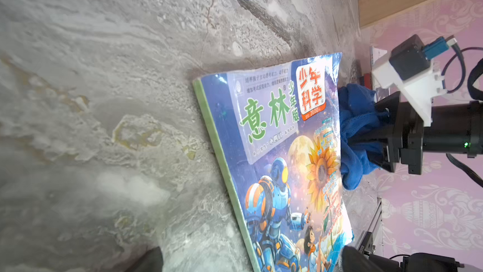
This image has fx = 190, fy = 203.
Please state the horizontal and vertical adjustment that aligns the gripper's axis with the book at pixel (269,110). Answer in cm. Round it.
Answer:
right 1 and up 5
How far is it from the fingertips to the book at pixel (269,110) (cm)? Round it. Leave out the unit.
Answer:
10
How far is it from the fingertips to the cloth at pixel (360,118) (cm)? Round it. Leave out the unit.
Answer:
27
